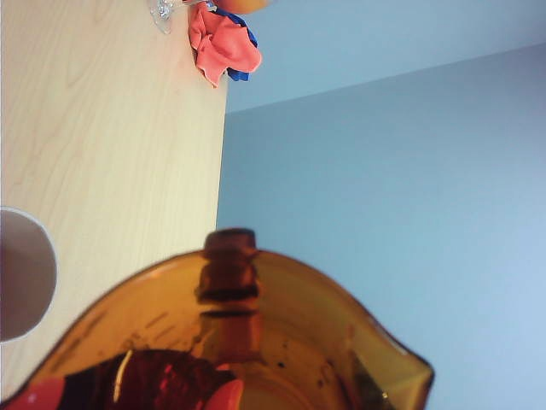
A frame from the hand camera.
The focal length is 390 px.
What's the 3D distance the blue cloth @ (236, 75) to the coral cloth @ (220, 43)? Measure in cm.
~10.3 centimetres
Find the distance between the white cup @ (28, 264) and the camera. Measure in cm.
~25.4 centimetres
